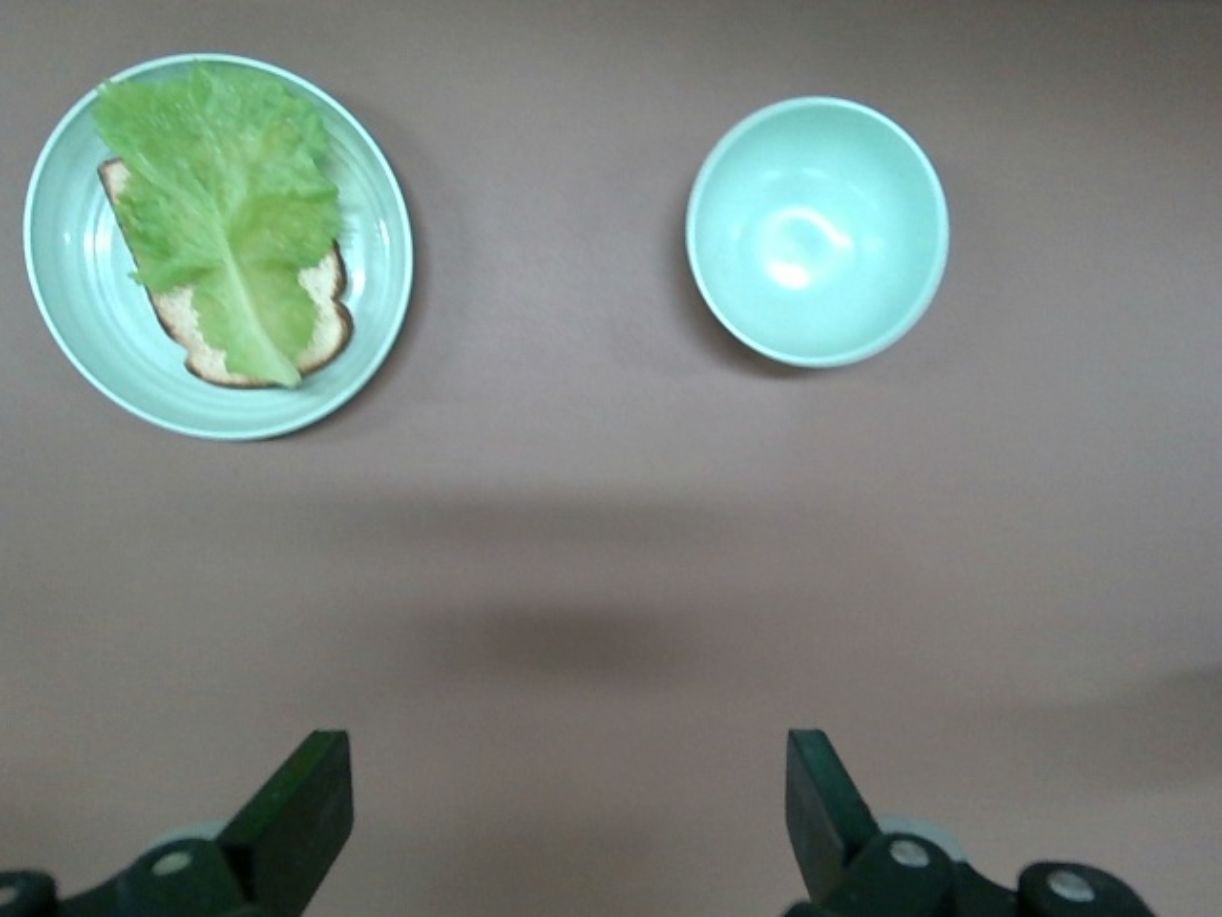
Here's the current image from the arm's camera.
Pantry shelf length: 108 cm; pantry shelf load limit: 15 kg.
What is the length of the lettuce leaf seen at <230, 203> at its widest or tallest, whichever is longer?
approx. 17.1 cm

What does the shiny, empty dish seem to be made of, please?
Glazed ceramic, it seems

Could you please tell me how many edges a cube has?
Twelve

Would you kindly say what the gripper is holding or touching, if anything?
Nothing

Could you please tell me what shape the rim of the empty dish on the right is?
Round

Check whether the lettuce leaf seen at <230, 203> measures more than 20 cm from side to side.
no

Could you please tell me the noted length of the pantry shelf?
108 cm

